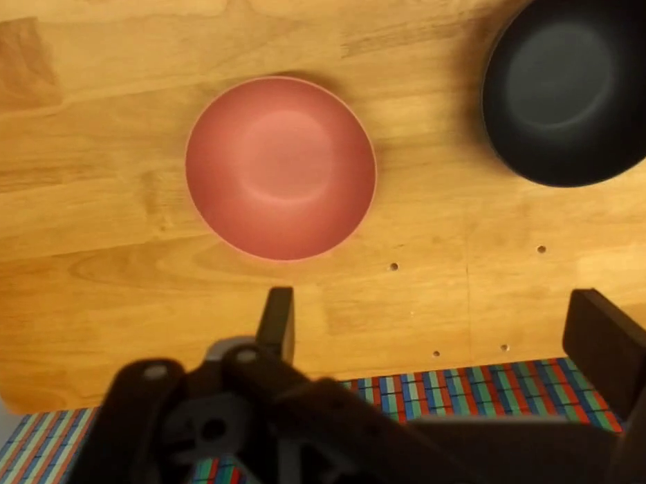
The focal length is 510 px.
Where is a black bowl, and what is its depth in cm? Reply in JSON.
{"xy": [589, 80], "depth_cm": 47.0}
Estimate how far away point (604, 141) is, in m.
0.480
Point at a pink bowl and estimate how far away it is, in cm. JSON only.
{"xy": [279, 151], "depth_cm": 50.5}
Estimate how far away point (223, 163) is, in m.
0.511
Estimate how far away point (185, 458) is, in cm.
11.1
